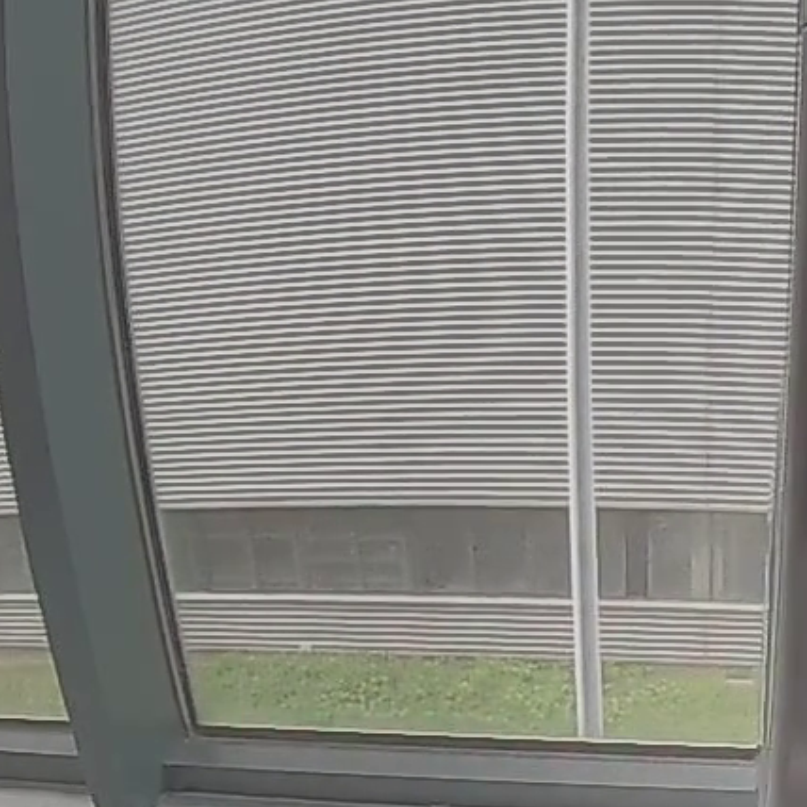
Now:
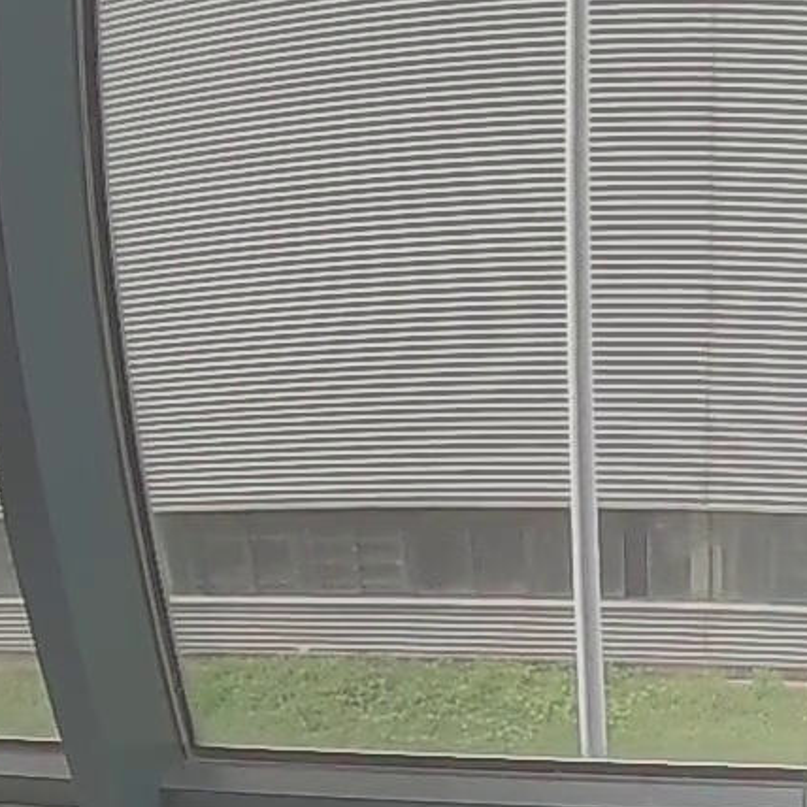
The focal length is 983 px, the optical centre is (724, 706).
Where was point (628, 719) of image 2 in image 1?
[627, 716]
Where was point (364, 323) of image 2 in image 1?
[362, 317]
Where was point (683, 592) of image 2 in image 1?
[683, 593]
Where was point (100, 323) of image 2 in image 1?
[111, 317]
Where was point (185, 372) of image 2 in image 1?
[190, 364]
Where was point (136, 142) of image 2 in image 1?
[144, 135]
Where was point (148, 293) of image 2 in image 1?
[155, 285]
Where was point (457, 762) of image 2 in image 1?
[449, 740]
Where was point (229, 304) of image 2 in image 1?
[236, 297]
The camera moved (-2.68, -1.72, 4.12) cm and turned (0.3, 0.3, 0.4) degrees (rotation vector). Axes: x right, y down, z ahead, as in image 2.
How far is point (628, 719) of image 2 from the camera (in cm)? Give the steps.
In image 1: (627, 716)
Lens distortion: small
Corrected for the turn = (627, 716) rotated by (-0.3, -0.3, -0.4) degrees = (622, 722)
Parallax in x = 622 − 628 = -6 px, too small to triangulate
Estimated depth ≈ 111.2 cm
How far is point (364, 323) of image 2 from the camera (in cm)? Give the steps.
In image 1: (362, 317)
Lens distortion: too large to triangulate
Estimated depth ≈ 91.9 cm
